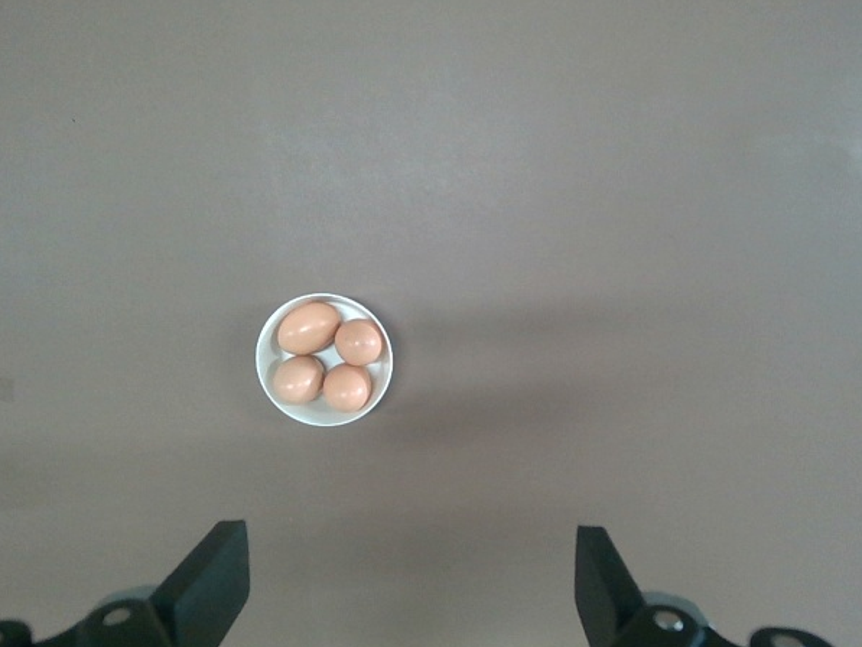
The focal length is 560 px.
[request] what correction lines the end effector up with the egg near (308, 328)? horizontal and vertical
[reply] 11.4 cm left; 2.7 cm up
[request] How far does the arm still need to advance before the fingertips are even with the egg near (308, 328)?
[reply] 33.4 cm
[request] Would moving the gripper 80 cm in its pointing direction leave it still before the bowl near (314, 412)?
[reply] no
[request] Lateral offset direction of the bowl relative to the TCP: left or right?
[reply] left
